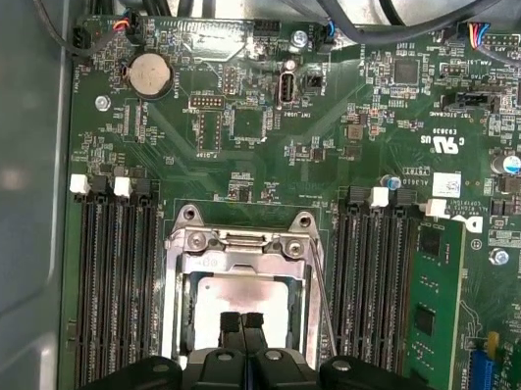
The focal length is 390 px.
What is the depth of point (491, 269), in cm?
18.4
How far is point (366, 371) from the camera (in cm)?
10.4
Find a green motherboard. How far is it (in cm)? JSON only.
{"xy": [253, 121], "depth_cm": 18.9}
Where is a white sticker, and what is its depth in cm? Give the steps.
Pixel: (447, 184)
Opposite edges: (433, 185), (460, 185)
Size in the image = 460 - 433 = 27 px
Real size ≈ 1.3 cm
Distance = focal length × real size / size in the image = 390 × 1.3 / 27 = 18.8 cm
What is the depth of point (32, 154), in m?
0.17
